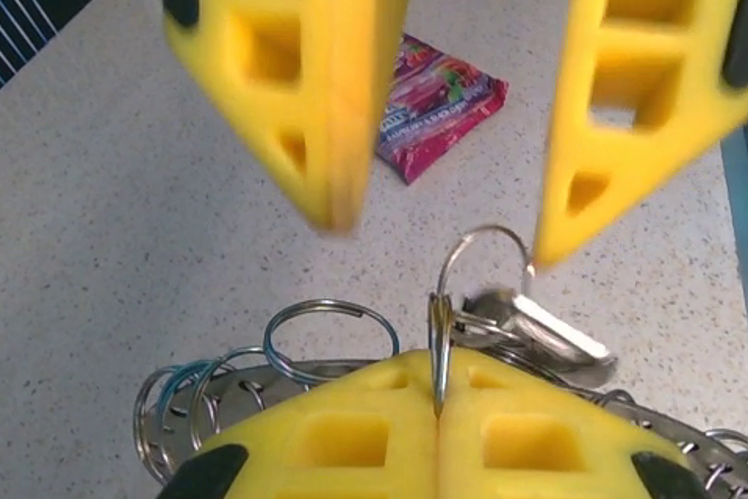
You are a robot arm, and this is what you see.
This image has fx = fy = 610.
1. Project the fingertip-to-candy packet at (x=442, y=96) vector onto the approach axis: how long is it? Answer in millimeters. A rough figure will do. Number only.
404
